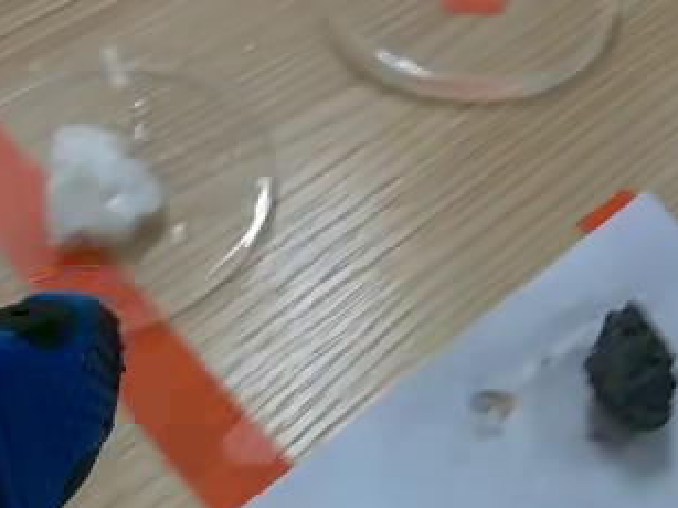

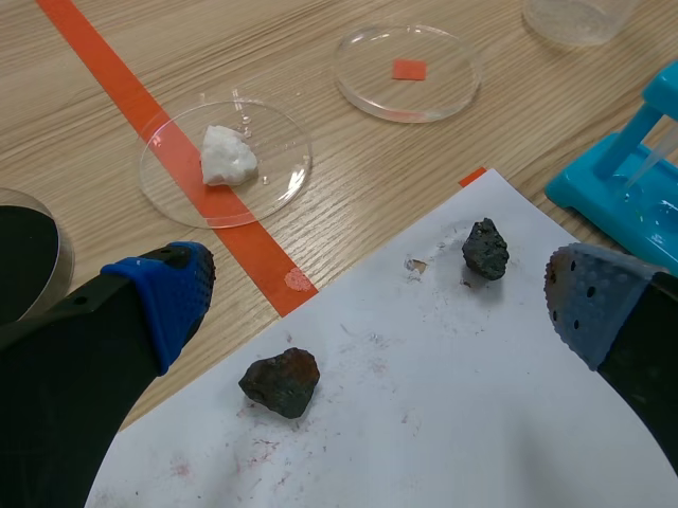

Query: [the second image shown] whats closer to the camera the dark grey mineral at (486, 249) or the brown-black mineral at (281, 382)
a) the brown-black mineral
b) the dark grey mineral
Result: a) the brown-black mineral
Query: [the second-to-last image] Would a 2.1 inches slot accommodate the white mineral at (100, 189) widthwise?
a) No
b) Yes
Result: b) Yes
